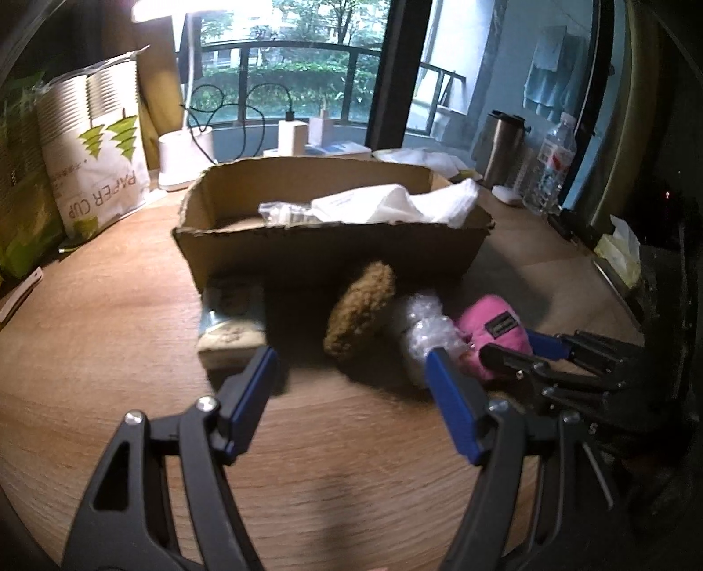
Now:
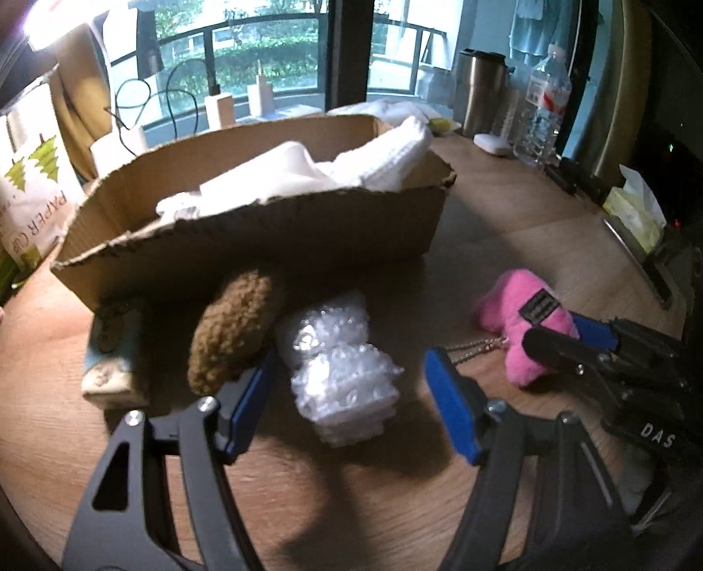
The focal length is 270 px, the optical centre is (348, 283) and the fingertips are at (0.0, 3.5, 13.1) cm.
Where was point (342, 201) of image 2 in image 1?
[435, 231]
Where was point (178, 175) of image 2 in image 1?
[274, 185]
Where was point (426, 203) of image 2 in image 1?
[475, 238]
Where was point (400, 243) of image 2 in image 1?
[451, 264]
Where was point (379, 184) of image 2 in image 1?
[455, 223]
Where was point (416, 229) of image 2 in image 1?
[463, 256]
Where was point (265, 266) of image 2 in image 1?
[383, 260]
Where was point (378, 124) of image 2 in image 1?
[433, 175]
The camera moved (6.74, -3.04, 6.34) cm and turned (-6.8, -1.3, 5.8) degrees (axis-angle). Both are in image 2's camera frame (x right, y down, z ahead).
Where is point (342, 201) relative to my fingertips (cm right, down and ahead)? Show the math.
Match in image 1: (435, 231)
Lens distortion: small
Corrected for the turn = (435, 231) rotated by (6.8, 1.3, -5.8) degrees = (437, 187)
Disparity in x = 437 - 342 = 95 px
Pixels from centre = 437 - 348 = 89 px
Depth = (focal length × move right - pixels from centre × move ahead) / disparity = (270 × 6.74 - 89 × 6.34) / 95 = (1819.8 - 564.26) / 95 = 1255.54 / 95 = 13.2 cm
Right of the camera ≈ -0.3 cm
Down from the camera ≈ -4.2 cm
From the fingertips = (right, down, depth) - fingertips = (-0.3, -4.2, 13.2) - (0.0, 3.5, 13.1) = (-0.3, -7.7, 0.1) cm
If I closed now, would that point be between the fingertips? no
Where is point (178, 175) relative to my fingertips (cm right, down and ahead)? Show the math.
Match in image 1: (274, 185)
Lens distortion: too large to triangulate
Estimated depth ≈ 19.3 cm
Right of the camera ≈ -15.3 cm
Down from the camera ≈ -9.7 cm
From the fingertips = (right, down, depth) - fingertips = (-15.3, -9.7, 19.3) - (0.0, 3.5, 13.1) = (-15.3, -13.2, 6.2) cm
If I closed now, would that point be between the fingertips? no
